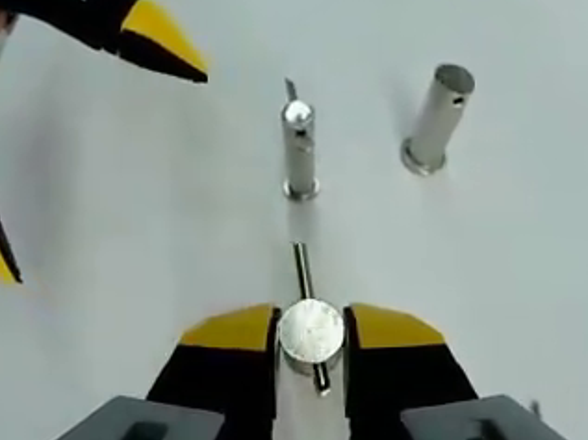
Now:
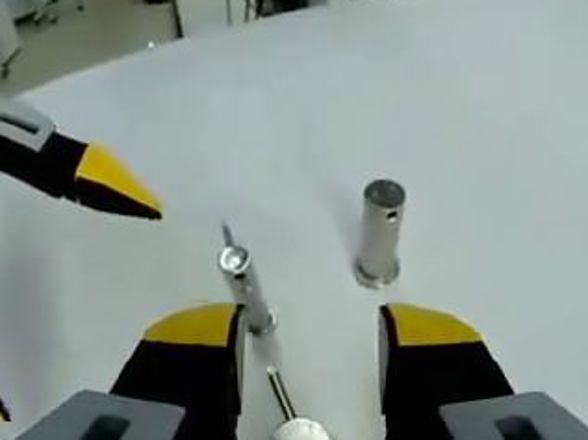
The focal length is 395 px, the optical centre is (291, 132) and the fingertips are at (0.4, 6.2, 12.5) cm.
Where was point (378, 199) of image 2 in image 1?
[448, 82]
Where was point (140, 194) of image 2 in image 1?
[187, 53]
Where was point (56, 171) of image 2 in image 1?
[101, 22]
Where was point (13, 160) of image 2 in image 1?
[56, 8]
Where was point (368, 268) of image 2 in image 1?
[416, 153]
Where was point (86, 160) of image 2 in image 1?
[134, 12]
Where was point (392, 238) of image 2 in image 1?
[449, 128]
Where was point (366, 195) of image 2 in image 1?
[436, 77]
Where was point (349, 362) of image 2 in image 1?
[383, 256]
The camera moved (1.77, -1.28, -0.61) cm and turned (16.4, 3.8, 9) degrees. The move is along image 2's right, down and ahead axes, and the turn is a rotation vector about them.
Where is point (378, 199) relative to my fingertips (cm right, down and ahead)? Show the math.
Match in image 1: (448, 82)
Lens distortion: too large to triangulate
Depth ≈ 17.0 cm
Right of the camera ≈ 3.9 cm
Down from the camera ≈ 3.0 cm
From the fingertips = (right, down, depth) - fingertips = (3.9, 3.0, 17.0) - (0.4, 6.2, 12.5) = (3.5, -3.2, 4.5) cm
Between the fingers? no
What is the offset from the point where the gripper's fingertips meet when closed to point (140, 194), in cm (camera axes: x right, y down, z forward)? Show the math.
Match in image 1: (187, 53)
Lens distortion: too large to triangulate
Depth ≈ 17.5 cm
Right of the camera ≈ -7.2 cm
Down from the camera ≈ 2.9 cm
From the fingertips = (right, down, depth) - fingertips = (-7.2, 2.9, 17.5) - (0.4, 6.2, 12.5) = (-7.6, -3.3, 5.0) cm
Between the fingers? no
